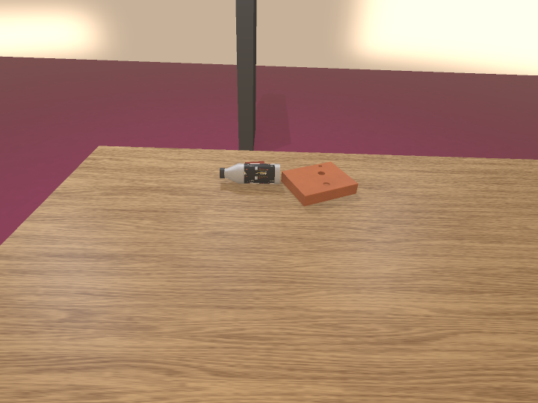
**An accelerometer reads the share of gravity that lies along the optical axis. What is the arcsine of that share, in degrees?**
35

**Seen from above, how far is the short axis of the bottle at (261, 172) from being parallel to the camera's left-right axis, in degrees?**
87

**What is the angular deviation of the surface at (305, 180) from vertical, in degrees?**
90

